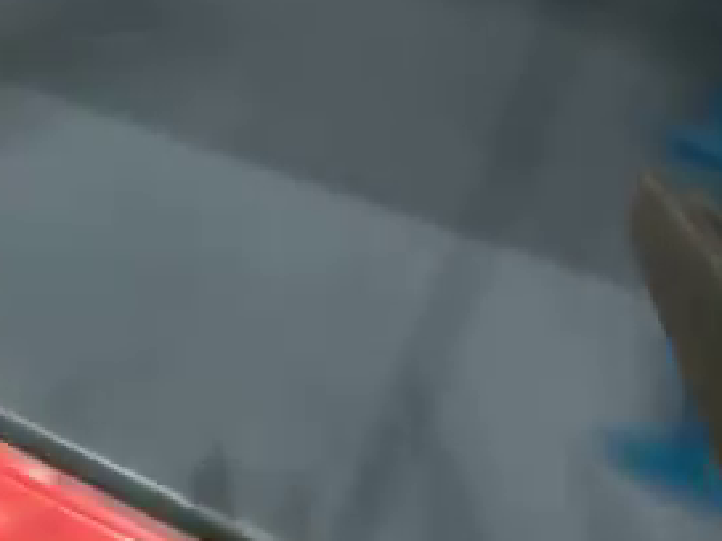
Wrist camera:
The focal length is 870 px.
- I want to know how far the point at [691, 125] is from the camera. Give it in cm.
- 36 cm
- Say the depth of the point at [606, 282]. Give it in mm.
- 317 mm
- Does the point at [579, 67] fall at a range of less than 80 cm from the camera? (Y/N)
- Y
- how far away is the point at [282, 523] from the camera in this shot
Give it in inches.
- 10 in
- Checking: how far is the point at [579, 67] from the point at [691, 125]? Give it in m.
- 0.05 m
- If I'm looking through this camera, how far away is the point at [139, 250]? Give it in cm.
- 31 cm
